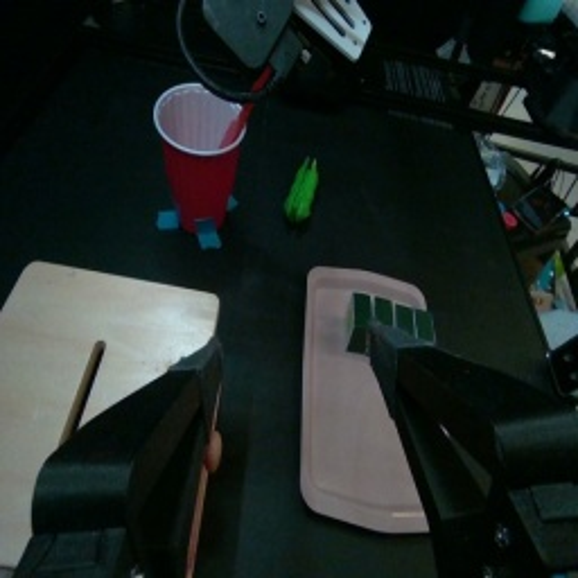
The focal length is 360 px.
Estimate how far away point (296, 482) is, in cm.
34.7
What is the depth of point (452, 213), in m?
0.586
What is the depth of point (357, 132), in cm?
65.9
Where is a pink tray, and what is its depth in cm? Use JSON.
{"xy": [353, 463], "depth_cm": 35.7}
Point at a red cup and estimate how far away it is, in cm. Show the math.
Pixel: (208, 165)
Endpoints: (166, 163), (237, 147)
Apparent size = √((237 - 166)² + (163 - 147)²) = 73 px
Actual size ≈ 8.2 cm
Distance = focal length × actual size / apparent size = 360 × 8.2 / 73 = 40.4 cm
